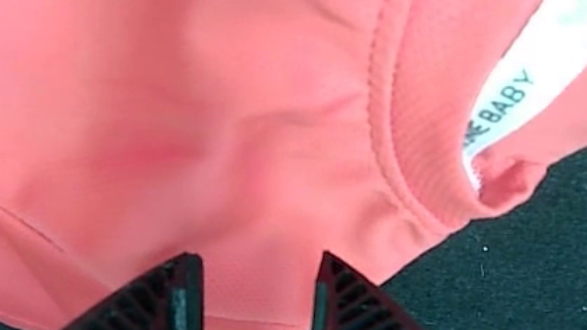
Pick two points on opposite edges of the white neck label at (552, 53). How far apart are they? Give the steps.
Physical span ≈ 1.3 cm
Opposite edges: (520, 32), (581, 72)
Apparent span = sqrt((581 - 520)^2 + (72 - 32)^2) = 73 px
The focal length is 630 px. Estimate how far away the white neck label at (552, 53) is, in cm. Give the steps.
Distance = focal length * physical span / apparent span = 630 * 1.3 / 73 = 11.2 cm
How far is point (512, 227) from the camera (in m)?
0.177
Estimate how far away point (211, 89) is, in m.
0.128
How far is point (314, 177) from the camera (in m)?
0.140
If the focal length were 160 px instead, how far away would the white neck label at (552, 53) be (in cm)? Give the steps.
Distance = focal length * physical span / apparent span = 160 * 1.3 / 73 = 2.8 cm
